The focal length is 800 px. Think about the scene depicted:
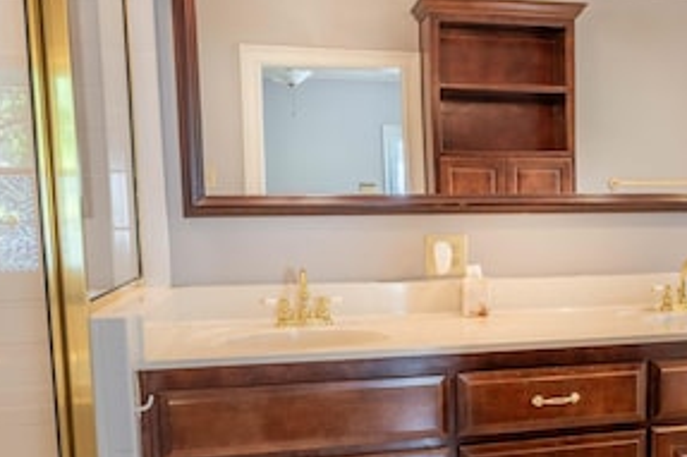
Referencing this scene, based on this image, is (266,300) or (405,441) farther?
(266,300)

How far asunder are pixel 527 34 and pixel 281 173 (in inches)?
30.3

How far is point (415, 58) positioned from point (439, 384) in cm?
89

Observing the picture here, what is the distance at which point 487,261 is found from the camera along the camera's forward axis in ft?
7.27

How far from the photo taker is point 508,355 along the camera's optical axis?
174 centimetres

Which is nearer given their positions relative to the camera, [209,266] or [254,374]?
[254,374]

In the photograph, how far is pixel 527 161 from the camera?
85.9 inches

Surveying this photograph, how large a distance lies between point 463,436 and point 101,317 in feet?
2.56

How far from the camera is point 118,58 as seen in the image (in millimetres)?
2065

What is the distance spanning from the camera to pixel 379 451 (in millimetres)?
1726

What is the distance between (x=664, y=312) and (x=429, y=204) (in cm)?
73

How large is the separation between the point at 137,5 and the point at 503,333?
120cm

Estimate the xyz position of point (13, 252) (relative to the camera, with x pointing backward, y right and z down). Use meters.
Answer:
(-1.86, -0.68, 0.06)

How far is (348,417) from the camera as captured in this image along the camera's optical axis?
67.6 inches

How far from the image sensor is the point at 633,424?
5.77 feet

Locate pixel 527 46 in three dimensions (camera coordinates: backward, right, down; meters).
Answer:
(-2.19, 0.51, -0.50)

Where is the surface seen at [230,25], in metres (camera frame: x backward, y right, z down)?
(-2.16, -0.27, -0.50)

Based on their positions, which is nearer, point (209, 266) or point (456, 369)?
point (456, 369)

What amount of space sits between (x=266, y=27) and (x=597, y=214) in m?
1.02

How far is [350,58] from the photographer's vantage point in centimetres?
215

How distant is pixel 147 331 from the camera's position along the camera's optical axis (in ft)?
6.65
